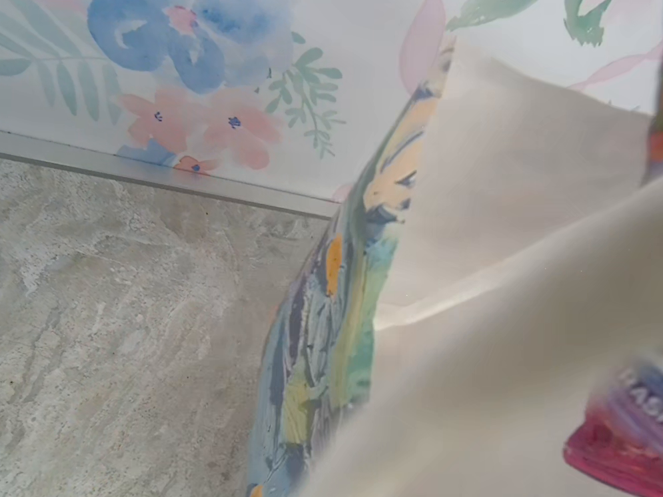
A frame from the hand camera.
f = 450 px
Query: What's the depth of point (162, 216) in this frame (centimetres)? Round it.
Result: Around 42 cm.
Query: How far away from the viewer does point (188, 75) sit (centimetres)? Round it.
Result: Around 39 cm.
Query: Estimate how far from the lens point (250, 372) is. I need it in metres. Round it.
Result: Around 0.39 m.
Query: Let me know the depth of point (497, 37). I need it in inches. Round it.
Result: Around 16 in.
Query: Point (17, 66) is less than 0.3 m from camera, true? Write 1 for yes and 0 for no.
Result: 0
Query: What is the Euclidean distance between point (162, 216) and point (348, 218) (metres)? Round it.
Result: Around 0.35 m.
